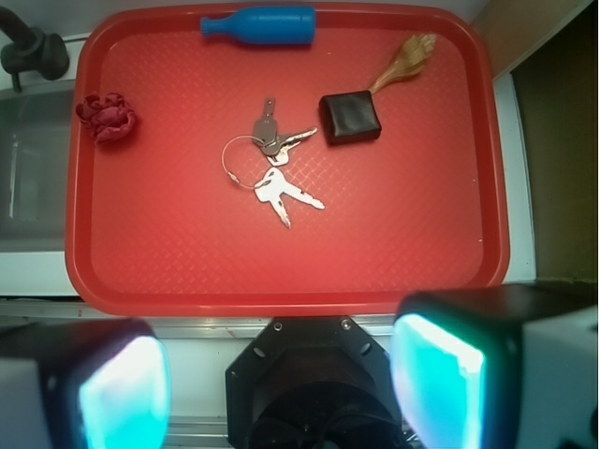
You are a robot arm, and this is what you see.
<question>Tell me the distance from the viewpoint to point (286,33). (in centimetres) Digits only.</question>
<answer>28.6</answer>
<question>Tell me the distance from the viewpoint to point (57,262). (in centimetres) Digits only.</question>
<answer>29.2</answer>
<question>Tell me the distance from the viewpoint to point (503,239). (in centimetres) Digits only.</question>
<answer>27.9</answer>
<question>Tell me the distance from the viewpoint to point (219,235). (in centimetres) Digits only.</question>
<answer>28.9</answer>
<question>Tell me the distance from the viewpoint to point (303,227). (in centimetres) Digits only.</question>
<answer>29.0</answer>
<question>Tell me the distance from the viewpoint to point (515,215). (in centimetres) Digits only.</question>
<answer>29.3</answer>
